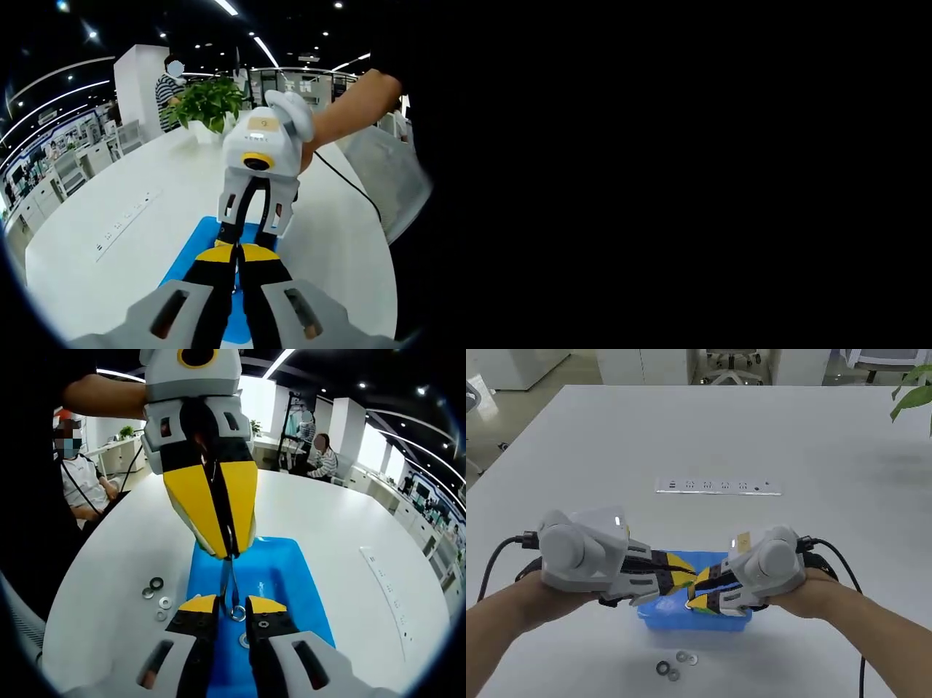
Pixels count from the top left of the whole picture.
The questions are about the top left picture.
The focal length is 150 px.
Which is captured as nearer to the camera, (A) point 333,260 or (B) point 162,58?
(A) point 333,260

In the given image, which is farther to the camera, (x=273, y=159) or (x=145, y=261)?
(x=145, y=261)

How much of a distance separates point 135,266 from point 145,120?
3.064m

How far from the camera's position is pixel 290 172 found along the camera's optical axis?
13.7cm

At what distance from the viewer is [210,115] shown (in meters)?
0.619

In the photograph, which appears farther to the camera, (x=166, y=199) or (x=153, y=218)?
(x=166, y=199)

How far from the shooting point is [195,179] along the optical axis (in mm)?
454

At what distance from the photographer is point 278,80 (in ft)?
16.254

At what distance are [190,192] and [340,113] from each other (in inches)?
14.94

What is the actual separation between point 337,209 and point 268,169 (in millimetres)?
255

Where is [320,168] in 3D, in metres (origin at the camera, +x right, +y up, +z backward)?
(0.264, 0.021, -0.435)

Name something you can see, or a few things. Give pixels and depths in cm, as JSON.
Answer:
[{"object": "leafy plant", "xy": [207, 102], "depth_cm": 57.5}]

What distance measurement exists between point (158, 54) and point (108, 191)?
355.8cm

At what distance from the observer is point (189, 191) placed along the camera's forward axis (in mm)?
404

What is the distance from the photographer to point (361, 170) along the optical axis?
1.216 ft

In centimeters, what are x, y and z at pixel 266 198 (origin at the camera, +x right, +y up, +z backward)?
(3.4, -2.6, -17.0)

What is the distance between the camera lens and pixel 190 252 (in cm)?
19.7

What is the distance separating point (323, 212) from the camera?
280 millimetres
